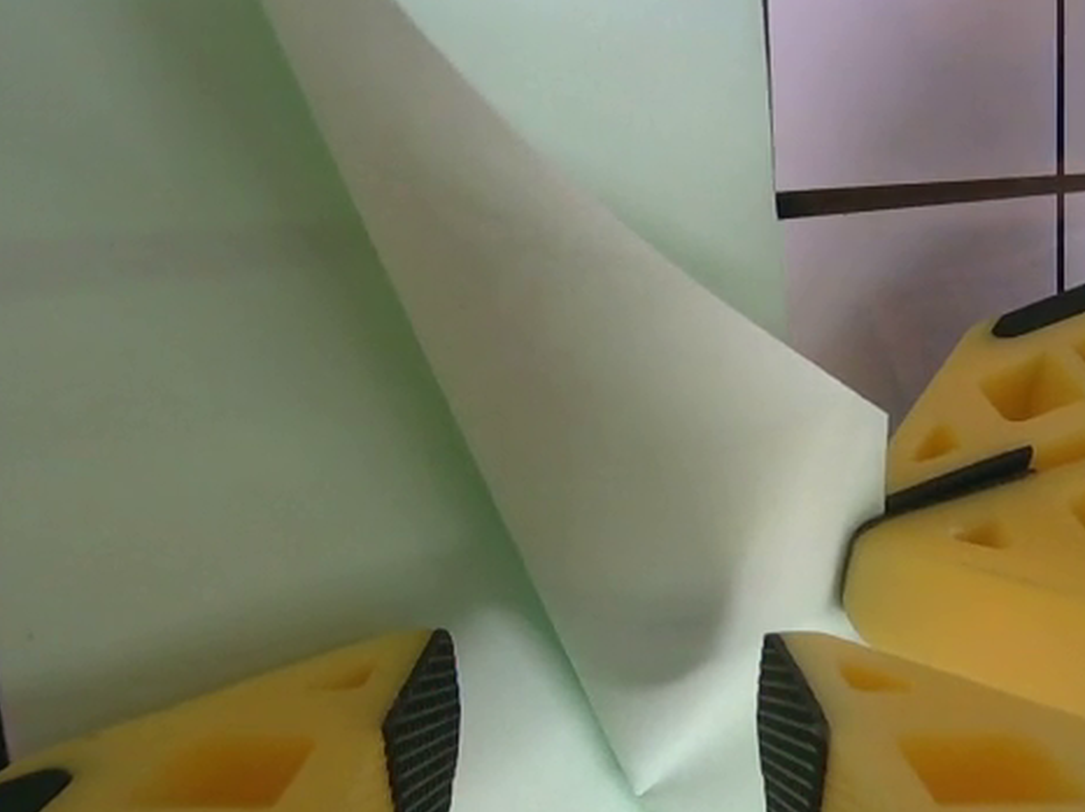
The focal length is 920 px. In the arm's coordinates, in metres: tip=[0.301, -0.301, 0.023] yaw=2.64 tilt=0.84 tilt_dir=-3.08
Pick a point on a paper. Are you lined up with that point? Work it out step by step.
Paper: at (203, 466)
Spot straight below the gripper: (514, 632)
Error right in the image ~ -0.034 m
Error up in the image ~ 0.024 m
Image right, in the arm's axes = (cos(yaw), sin(yaw)) = (cos(2.64), sin(2.64)) = (-0.877, 0.481)
Image up, in the arm's axes = (-sin(yaw), cos(yaw)) = (-0.481, -0.877)
Move = error right * image right + error up * image up = -0.034 * (-0.877, 0.481) + 0.024 * (-0.481, -0.877) = (0.018, -0.037) m
Goal = tip + move = (0.301, -0.301) + (0.018, -0.037) = (0.319, -0.338) m
Distance to move = sqrt(0.018**2 + (-0.037)**2) = 0.041 m
Lined up (within 0.02 m)? 0.041 >= 0.02, so no
